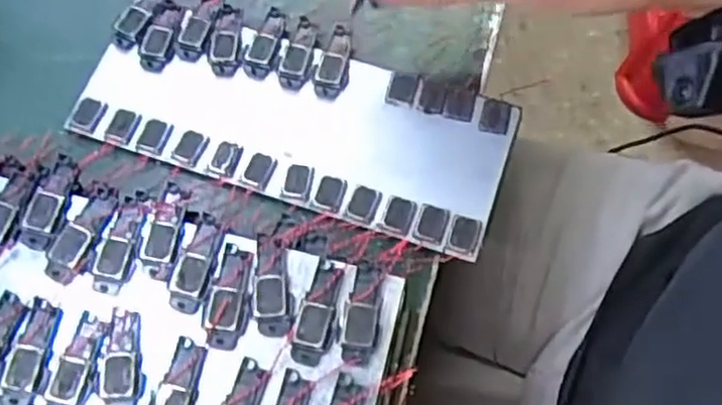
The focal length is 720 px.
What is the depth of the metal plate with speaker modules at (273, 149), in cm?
34.5
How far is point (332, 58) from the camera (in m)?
0.349
